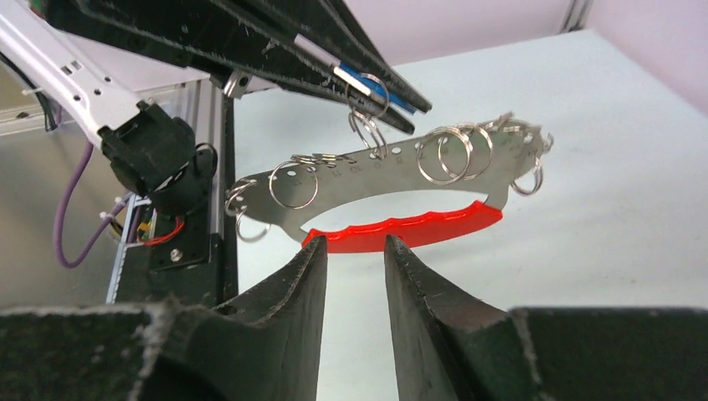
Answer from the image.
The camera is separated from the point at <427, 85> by 62.2 centimeters.
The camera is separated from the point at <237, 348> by 4.5 centimeters.
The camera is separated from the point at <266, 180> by 16.3 centimeters.
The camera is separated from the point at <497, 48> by 67.5 centimeters.
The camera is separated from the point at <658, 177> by 46.8 centimeters.
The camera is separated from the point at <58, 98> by 34.9 centimeters.
